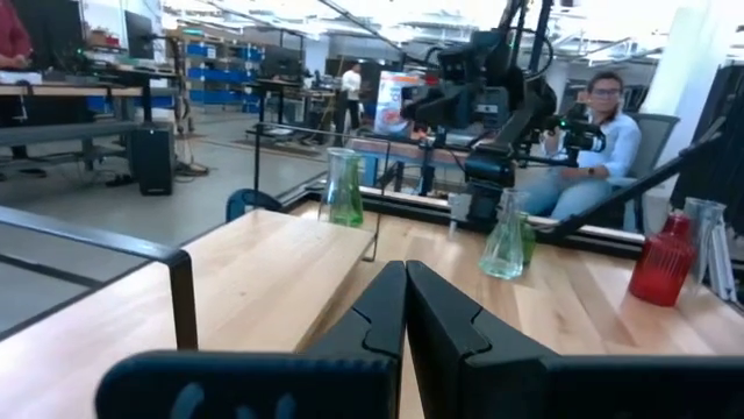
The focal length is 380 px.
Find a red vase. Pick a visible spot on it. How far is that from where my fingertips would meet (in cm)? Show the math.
Where the fingertips would meet: pixel (409, 279), depth ≈ 11.0 cm
Red vase: pixel (667, 255), depth ≈ 52.2 cm
Ahead = object depth - fingertip depth = 52.2 - 11.0 = 41.2 cm
Right of the fingertips ≈ 40.1 cm
Down from the fingertips ≈ 4.0 cm
Distance = sqrt(ahead^2 + right^2 + down^2) = sqrt(41.2^2 + 40.1^2 + 4.0^2) = 57.6 cm
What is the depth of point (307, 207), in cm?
77.1
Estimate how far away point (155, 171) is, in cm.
332.3
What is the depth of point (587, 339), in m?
0.440
